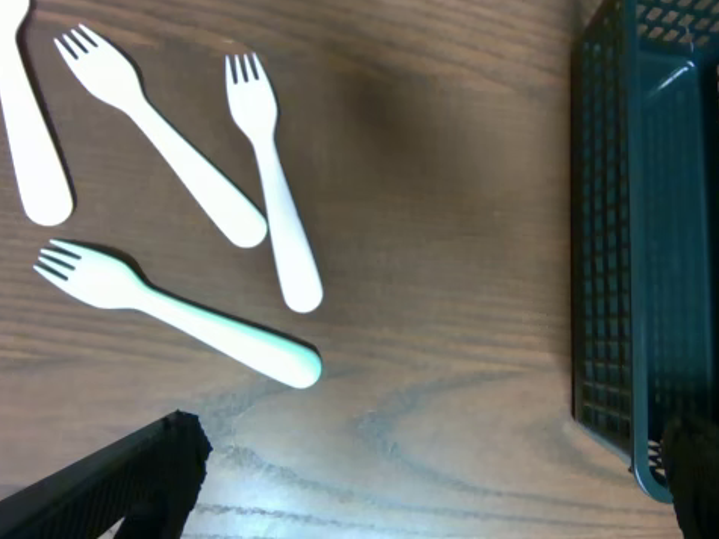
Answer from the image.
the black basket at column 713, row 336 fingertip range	11.8 inches
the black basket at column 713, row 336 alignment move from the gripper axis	7.5 inches to the right / 4.4 inches down
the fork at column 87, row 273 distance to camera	10.0 inches
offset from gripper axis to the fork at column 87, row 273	7.0 inches to the left / 1.6 inches down
